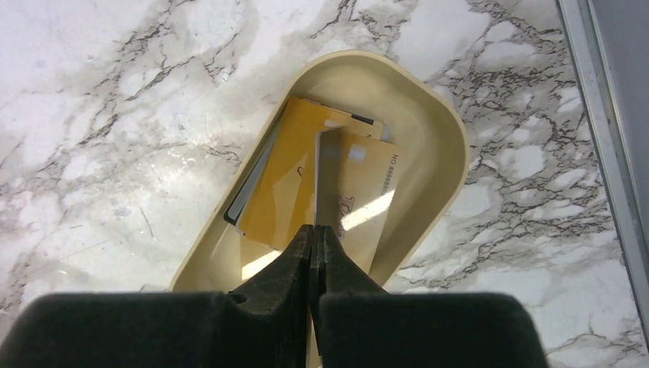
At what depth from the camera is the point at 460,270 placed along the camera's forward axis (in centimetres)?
23.6

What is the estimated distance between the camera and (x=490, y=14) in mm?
195

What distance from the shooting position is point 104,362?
3.0cm

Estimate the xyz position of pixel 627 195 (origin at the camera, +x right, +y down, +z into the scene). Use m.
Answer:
(0.204, 0.008, 0.225)

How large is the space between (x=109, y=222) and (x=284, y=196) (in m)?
0.118

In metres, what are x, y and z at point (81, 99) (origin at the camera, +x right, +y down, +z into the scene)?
(-0.141, -0.049, 0.203)

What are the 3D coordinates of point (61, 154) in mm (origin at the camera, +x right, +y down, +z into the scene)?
(-159, -18, 211)

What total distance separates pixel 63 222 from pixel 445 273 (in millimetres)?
253

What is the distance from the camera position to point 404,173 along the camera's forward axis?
0.211 metres

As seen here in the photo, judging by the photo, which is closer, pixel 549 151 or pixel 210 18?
pixel 210 18

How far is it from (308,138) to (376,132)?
3.8 centimetres

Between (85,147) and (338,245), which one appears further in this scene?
(85,147)

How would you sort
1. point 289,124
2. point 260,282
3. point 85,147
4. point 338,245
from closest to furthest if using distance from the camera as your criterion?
1. point 260,282
2. point 338,245
3. point 289,124
4. point 85,147

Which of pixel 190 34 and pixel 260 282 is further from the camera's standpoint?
pixel 190 34

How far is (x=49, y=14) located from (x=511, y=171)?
0.934 ft

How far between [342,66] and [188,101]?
9.2 centimetres

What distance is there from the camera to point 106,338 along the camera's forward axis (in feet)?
0.102

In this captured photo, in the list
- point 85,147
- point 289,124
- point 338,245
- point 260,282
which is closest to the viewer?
point 260,282

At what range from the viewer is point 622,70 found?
0.204m

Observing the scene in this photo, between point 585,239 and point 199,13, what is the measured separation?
285mm

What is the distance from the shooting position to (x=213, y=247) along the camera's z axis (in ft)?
0.719

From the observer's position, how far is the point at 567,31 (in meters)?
0.198

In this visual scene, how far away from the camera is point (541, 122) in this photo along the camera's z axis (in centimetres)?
21.1
